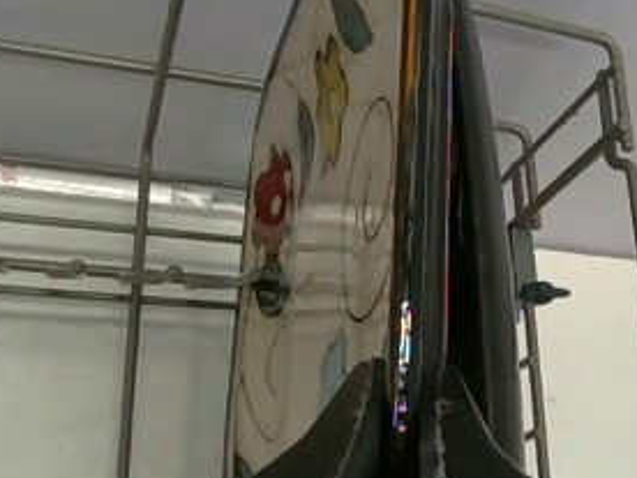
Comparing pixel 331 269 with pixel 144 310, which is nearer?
pixel 331 269

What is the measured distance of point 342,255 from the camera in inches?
6.55

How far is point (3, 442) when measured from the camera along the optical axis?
14.04 inches

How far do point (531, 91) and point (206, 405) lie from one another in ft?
0.597

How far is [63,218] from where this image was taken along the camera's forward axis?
1.300 ft

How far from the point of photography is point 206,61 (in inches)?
13.36

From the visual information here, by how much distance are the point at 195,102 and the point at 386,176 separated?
0.228m

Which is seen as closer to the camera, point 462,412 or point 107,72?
point 462,412

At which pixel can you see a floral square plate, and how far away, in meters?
(331, 111), 0.185 meters

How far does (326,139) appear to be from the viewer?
0.610ft

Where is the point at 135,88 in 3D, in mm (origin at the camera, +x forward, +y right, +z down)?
(356, -67, -56)

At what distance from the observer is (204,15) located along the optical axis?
12.50 inches

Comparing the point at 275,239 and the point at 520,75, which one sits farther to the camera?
the point at 520,75

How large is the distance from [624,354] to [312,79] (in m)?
0.317

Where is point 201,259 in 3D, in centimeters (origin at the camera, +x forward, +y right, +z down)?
(40.3, -4.9, 0.9)

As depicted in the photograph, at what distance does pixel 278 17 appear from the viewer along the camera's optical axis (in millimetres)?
318

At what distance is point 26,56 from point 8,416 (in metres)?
0.135

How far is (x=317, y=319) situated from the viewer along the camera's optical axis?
0.182 metres
